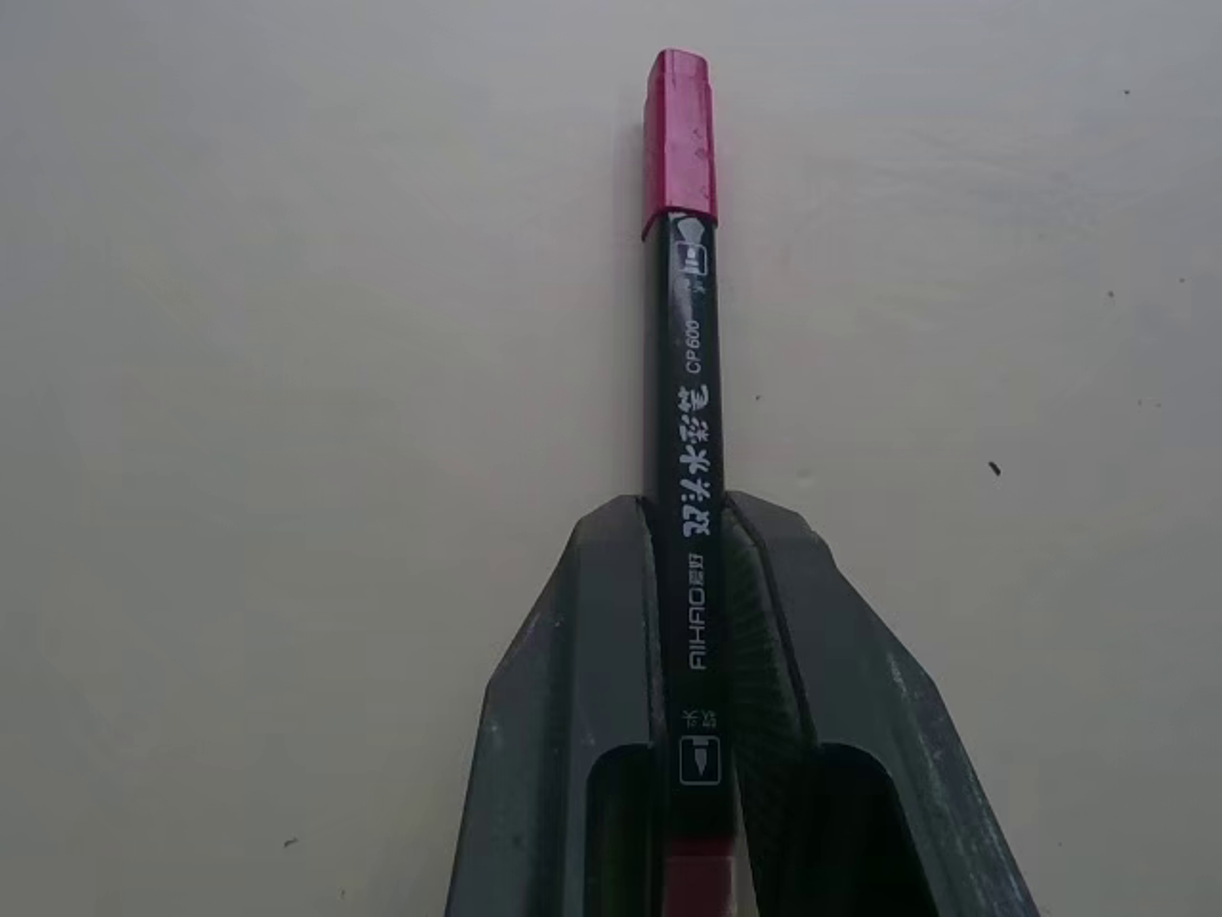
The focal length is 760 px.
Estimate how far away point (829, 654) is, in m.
0.067
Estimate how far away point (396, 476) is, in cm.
10.4
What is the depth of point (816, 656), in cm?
6.7
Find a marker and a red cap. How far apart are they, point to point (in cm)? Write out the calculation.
Marker: at (688, 440), depth ~ 10.0 cm
Red cap: at (678, 140), depth ~ 11.8 cm
Offset in the image plane ~ 4.8 cm
Depth offset = 11.8 - 10.0 = 1.8 cm
Distance = sqrt(offset in the image plane**2 + depth offset**2) = sqrt(4.8**2 + 1.8**2) = 5.1 cm
